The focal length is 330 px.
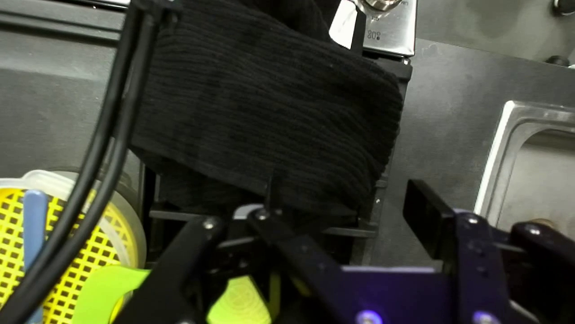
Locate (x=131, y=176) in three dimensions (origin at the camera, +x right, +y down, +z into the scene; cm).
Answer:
(-15.9, 1.5, 33.5)

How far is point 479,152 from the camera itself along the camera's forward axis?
48.8 centimetres

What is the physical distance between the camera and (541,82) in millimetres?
478

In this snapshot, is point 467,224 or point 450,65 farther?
point 450,65

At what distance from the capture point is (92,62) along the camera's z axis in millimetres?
313

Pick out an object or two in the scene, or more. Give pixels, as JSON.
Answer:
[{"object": "folded black ribbed cloth", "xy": [269, 108]}]

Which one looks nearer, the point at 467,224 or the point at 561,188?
the point at 467,224

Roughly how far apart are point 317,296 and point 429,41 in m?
0.453

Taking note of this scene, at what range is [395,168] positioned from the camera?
18.70 inches

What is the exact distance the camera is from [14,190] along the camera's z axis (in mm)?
278

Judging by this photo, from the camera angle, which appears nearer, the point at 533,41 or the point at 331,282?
the point at 331,282

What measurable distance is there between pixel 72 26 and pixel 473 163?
52.1 centimetres

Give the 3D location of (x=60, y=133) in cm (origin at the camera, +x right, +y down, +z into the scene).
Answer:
(-21.9, -2.7, 31.8)

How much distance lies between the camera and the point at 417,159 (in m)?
0.476

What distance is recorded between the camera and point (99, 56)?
1.028 feet

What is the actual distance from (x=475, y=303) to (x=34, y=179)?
0.296 metres

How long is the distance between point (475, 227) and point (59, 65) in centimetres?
35.4

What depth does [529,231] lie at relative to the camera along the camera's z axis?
11.5 centimetres
